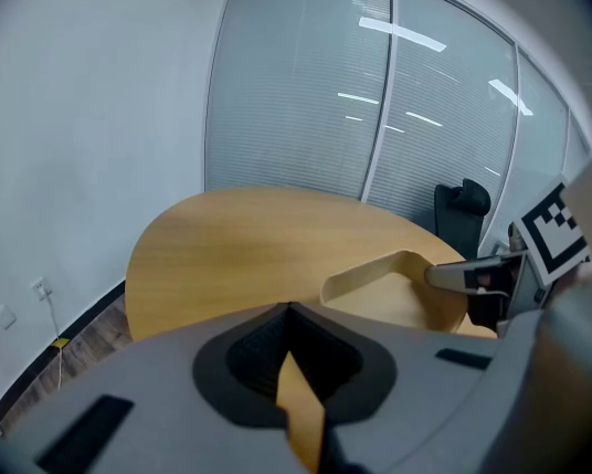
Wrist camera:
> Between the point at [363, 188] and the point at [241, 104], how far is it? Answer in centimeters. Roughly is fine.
85 cm
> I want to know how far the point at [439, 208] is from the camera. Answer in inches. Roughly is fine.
28 in
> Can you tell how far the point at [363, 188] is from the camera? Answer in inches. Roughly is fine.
35 in
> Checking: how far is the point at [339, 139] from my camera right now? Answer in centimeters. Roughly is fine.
80 cm
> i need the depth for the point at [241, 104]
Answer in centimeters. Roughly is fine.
74 cm
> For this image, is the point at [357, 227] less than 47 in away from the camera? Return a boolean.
true
